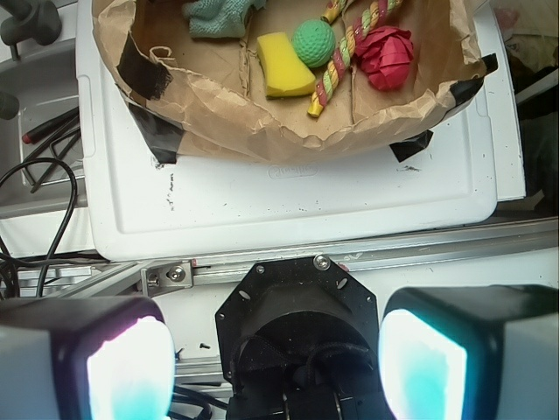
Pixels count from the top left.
### Depth to the surface at [56, 140], please.
1: 303mm 2: 624mm
1: 303mm

### How far does the camera sit from the surface at [329, 168]?
1: 523mm 2: 276mm
2: 276mm

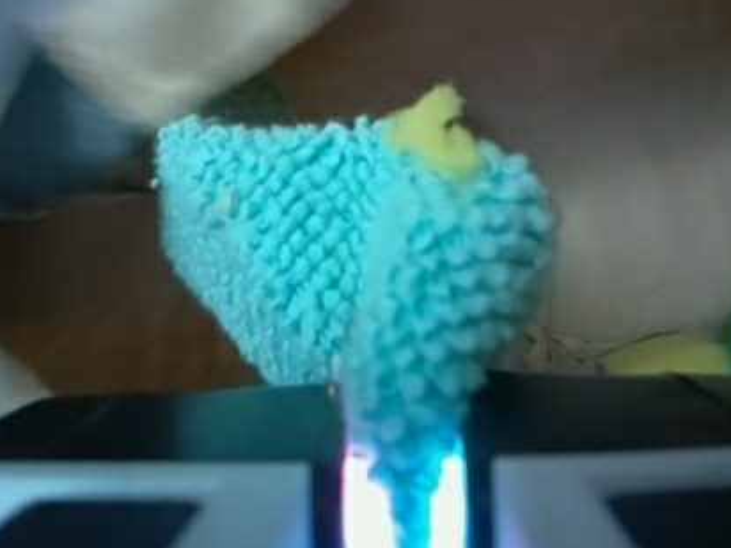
### Depth to the surface at [616, 208], please.
1: 158mm 2: 232mm
1: 158mm

### How far does the camera sit from the surface at [613, 316]?
1: 159mm 2: 56mm 3: 80mm 4: 113mm
1: 159mm

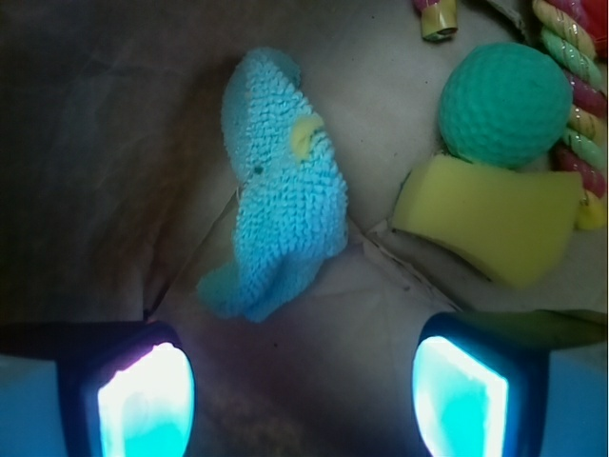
### Depth to the surface at [411, 306], please.
1: 129mm 2: 260mm 3: 64mm
1: 129mm

### How far does the camera sit from the surface at [311, 272]?
1: 108mm 2: 50mm
1: 108mm

